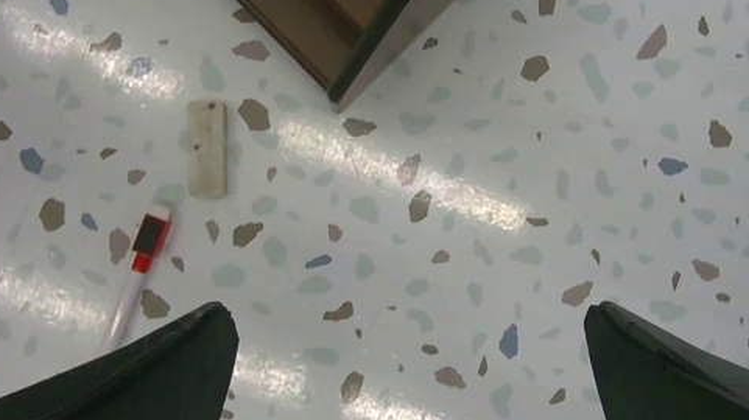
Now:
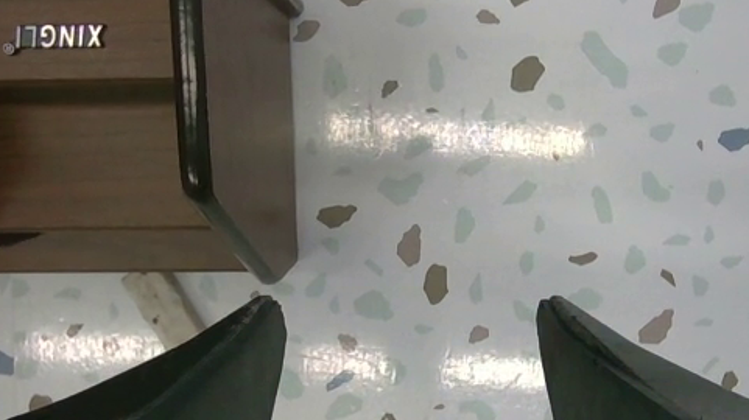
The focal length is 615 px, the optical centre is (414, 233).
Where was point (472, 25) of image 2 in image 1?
[506, 19]
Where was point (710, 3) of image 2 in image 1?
[678, 62]
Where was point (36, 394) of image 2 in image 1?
[53, 197]
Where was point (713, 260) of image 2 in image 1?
[632, 253]
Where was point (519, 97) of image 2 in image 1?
[524, 83]
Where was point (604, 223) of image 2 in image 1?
[560, 199]
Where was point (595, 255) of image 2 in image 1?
[547, 222]
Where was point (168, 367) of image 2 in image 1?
on the gripper
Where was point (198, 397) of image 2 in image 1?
on the gripper
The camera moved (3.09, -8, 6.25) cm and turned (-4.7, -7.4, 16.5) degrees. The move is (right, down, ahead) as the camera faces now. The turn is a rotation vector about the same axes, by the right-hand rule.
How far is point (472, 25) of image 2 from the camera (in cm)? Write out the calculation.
In image 1: (506, 19)
Lens distortion: small
With the camera's turn undone = (506, 19) rotated by (4.7, 7.4, -16.5) degrees = (516, -75)
Disparity in y = -75 - 25 = -100 px
Pixels from centre = -75 - 233 = -308 px
Depth = (focal length * move down - pixels from centre * move ahead) / disparity = (615 * (-8) - (-308) * 6.25) / (-100) = (-4920 - (-1925)) / (-100) = -2995 / (-100) = 29.9 cm
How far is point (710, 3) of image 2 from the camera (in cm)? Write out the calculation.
In image 1: (678, 62)
Lens distortion: small
With the camera's turn undone = (678, 62) rotated by (4.7, 7.4, -16.5) degrees = (713, -93)
Disparity in y = -93 - 3 = -96 px
Pixels from centre = -93 - 233 = -326 px
Depth = (focal length * move down - pixels from centre * move ahead) / disparity = (615 * (-8) - (-326) * 6.25) / (-96) = (-4920 - (-2037.5)) / (-96) = -2882.5 / (-96) = 30.0 cm
